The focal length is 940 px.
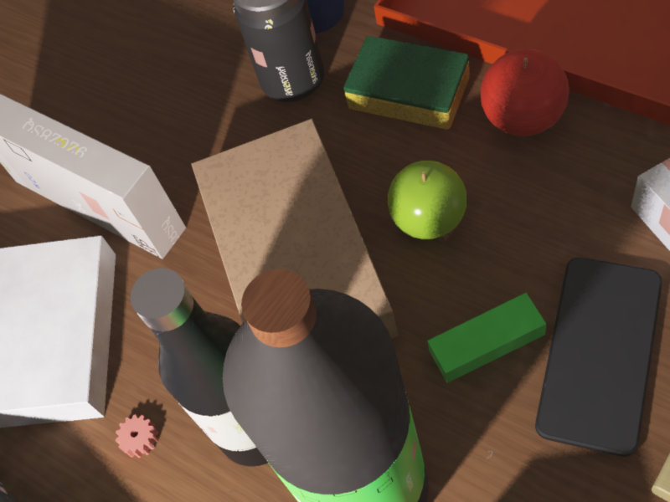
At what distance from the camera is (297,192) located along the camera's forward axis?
74.4 centimetres

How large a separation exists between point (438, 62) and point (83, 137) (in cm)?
30.2

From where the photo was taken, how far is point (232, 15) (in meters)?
0.91

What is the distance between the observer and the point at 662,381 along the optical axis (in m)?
0.67

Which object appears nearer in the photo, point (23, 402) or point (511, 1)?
point (23, 402)

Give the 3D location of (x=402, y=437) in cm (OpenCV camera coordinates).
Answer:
(3.7, 10.2, 51.2)

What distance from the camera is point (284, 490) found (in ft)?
2.23

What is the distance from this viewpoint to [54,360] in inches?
28.30

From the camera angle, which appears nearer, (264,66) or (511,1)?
(264,66)

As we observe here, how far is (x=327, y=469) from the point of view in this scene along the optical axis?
1.548 ft

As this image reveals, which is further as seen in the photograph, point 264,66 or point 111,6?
point 111,6

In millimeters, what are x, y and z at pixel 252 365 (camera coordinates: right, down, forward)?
(-38, 52, 430)

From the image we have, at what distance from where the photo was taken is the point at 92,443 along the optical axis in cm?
71.8

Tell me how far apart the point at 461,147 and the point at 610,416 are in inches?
10.23

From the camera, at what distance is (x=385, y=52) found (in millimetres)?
818

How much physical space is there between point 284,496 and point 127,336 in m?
0.19

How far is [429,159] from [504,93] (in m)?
0.09
